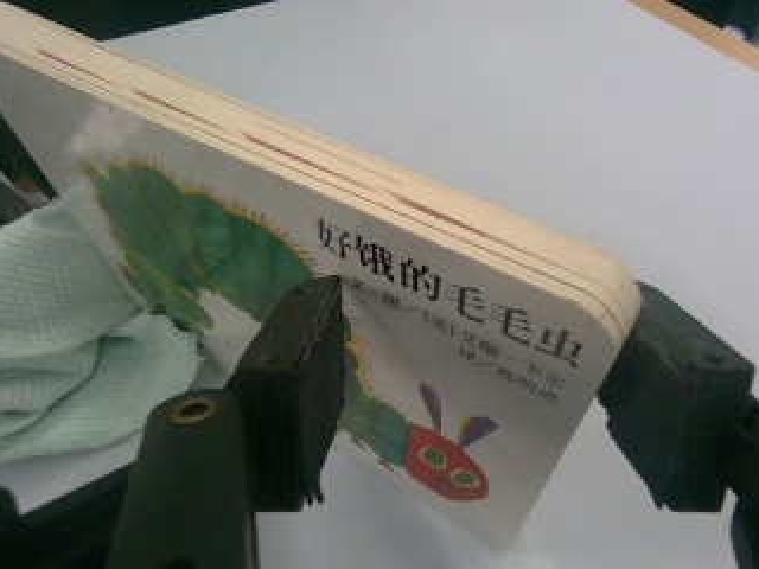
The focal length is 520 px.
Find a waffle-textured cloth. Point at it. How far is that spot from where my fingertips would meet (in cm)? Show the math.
Where the fingertips would meet: at (462, 314), depth ~ 11.2 cm
Waffle-textured cloth: at (50, 363), depth ~ 18.9 cm
Ahead = object depth - fingertip depth = 18.9 - 11.2 = 7.7 cm
Right of the fingertips ~ -14.5 cm
Down from the fingertips ~ 2.3 cm
Distance = sqrt(ahead**2 + right**2 + down**2) = sqrt(7.7**2 + (-14.5)**2 + 2.3**2) = 16.6 cm
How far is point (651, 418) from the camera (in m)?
0.08
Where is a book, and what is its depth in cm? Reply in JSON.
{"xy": [228, 207], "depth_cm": 9.8}
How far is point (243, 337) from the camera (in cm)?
16.9
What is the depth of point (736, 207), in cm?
26.8
